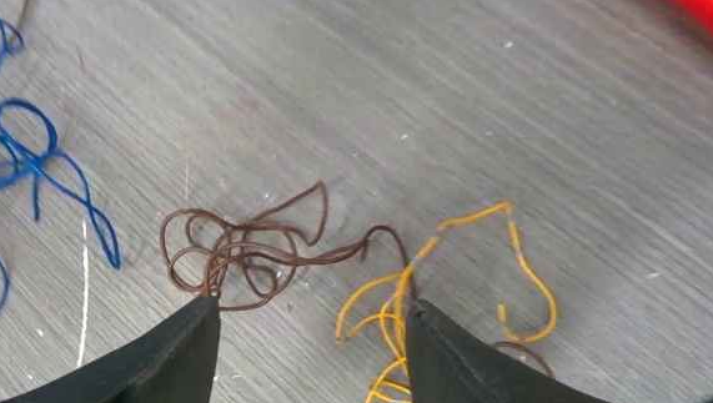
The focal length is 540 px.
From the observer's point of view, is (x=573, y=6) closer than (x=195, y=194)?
Yes

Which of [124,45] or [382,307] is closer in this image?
[382,307]

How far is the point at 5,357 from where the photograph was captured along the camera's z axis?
0.834 feet

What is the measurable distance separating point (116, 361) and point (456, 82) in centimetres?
17.3

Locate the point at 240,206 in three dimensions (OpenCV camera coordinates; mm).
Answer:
(-52, 2, 236)

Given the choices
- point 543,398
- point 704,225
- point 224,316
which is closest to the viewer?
point 543,398

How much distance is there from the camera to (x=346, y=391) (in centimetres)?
22.1

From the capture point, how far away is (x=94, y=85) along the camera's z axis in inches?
10.05

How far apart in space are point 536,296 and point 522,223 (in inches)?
1.12

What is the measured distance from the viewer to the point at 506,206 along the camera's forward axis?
216 mm

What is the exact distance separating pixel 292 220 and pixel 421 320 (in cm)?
11.5

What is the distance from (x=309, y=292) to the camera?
22.8cm

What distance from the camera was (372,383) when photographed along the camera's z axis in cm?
22.0

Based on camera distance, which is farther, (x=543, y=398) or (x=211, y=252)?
(x=211, y=252)

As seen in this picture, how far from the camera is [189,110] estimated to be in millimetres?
245

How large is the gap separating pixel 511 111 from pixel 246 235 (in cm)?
12.0

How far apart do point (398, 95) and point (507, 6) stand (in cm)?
5.3

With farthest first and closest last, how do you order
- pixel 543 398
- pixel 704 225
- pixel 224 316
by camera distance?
pixel 224 316
pixel 704 225
pixel 543 398

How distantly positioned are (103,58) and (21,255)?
0.106 meters

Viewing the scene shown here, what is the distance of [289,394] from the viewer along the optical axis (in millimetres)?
226

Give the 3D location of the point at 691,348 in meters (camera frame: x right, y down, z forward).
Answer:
(0.121, 0.054, 0.200)

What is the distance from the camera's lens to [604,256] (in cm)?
20.8

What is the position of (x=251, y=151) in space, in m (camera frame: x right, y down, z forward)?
(-0.046, -0.022, 0.237)
